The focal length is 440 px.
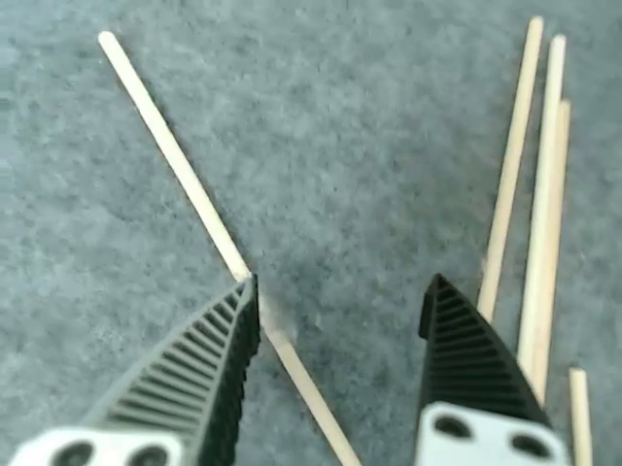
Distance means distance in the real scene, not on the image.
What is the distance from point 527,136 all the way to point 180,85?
0.134 meters

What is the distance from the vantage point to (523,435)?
74 mm

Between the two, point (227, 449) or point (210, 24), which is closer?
point (227, 449)

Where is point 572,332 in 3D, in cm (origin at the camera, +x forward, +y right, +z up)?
(17.2, 10.3, -3.9)

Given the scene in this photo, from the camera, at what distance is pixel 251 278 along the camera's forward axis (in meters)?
0.123

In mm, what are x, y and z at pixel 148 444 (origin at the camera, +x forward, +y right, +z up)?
(72, -26, -35)

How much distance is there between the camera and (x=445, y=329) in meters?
0.105

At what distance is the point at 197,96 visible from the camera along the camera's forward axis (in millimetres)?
154

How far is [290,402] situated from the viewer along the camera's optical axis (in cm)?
15.1

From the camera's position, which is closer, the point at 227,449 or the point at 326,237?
the point at 227,449

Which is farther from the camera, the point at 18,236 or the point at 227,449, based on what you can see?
the point at 18,236

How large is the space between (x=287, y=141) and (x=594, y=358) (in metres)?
0.146

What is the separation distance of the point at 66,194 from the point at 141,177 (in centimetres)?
2.4

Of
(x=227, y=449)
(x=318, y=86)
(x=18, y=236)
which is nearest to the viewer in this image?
(x=227, y=449)

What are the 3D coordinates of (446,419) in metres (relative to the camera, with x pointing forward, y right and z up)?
(0.076, 0.024, -0.032)

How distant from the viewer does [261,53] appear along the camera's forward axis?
0.523 ft

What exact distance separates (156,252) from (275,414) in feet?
0.222

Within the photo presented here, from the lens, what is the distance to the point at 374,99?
0.542 feet

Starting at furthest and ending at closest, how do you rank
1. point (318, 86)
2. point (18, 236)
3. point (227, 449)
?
point (318, 86), point (18, 236), point (227, 449)

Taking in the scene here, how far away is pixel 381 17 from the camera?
6.65 inches

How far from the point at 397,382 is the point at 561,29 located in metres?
0.158

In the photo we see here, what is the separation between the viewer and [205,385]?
0.088m

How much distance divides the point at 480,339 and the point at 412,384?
65 mm
